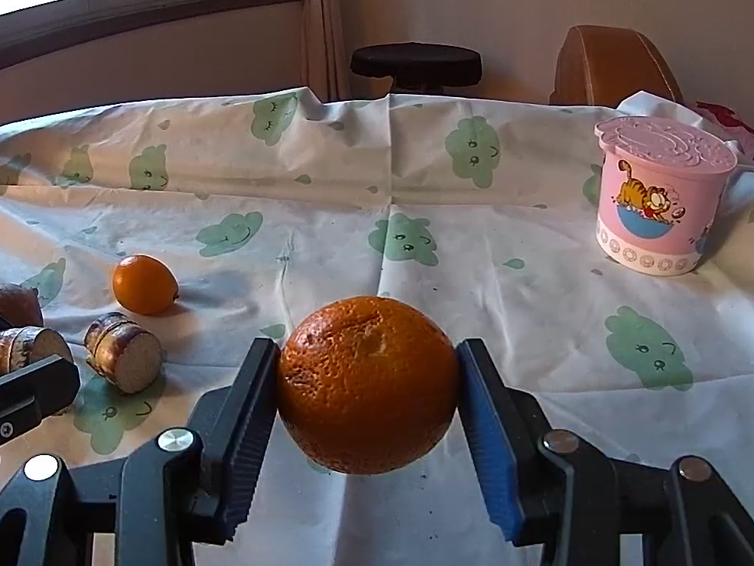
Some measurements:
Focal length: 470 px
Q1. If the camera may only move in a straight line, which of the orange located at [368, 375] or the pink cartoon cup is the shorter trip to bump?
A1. The orange.

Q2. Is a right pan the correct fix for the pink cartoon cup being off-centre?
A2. Yes.

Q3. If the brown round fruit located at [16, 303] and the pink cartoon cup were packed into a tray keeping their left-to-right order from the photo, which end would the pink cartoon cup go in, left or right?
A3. Right.

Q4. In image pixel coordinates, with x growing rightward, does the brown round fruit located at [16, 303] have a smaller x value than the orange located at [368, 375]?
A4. Yes.

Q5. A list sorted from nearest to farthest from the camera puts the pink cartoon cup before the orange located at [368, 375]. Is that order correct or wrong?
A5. Wrong.

